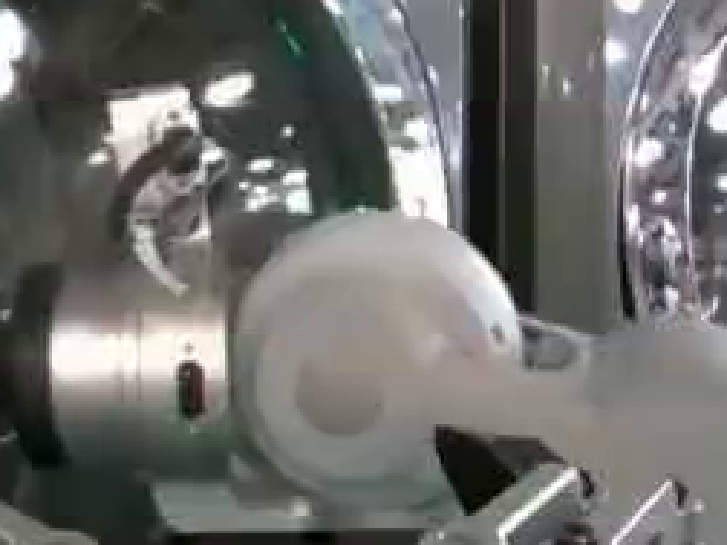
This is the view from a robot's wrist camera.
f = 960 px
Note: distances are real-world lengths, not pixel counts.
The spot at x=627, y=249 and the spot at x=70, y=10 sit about 465 millimetres from each other.
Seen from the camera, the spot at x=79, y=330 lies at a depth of 268 millimetres.
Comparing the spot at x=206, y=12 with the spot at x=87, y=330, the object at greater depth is the spot at x=206, y=12.
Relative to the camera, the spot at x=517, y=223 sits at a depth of 734 millimetres.
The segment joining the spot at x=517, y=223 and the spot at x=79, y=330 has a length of 507 millimetres.
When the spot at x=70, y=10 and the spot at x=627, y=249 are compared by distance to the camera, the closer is the spot at x=70, y=10.
